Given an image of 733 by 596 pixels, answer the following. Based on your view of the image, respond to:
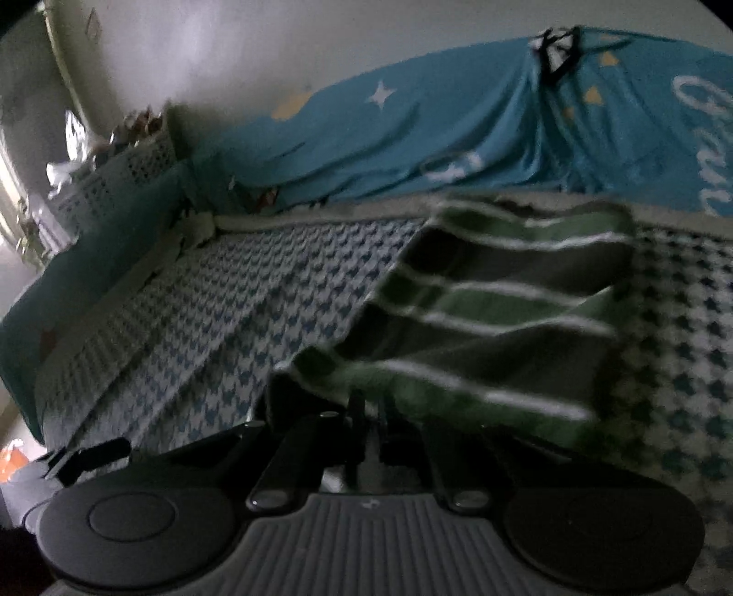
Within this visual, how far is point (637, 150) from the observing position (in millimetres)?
201

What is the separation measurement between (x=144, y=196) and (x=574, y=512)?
75.5cm

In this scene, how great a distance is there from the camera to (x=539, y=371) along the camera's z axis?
14.8 centimetres

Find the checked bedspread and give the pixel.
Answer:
(220, 321)

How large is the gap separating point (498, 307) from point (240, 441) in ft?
0.515

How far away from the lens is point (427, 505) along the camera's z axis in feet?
0.178

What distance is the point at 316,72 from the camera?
42.9cm

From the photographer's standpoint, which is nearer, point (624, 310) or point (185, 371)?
point (624, 310)

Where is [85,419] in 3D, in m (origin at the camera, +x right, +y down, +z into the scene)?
(-0.340, 0.120, 0.292)

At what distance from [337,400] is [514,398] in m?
0.087

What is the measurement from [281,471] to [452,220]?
0.220 m

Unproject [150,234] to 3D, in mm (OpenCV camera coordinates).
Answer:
(-434, -167, 563)

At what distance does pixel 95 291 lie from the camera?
1.602ft

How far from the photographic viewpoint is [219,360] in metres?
0.285

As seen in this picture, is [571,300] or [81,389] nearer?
[571,300]

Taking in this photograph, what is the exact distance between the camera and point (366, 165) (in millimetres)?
385

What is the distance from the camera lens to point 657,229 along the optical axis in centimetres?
20.0

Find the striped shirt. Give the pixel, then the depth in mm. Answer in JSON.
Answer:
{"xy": [494, 312], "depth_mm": 187}

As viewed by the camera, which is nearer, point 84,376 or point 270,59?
point 84,376

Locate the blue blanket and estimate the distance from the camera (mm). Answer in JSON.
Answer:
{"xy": [412, 129], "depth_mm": 330}
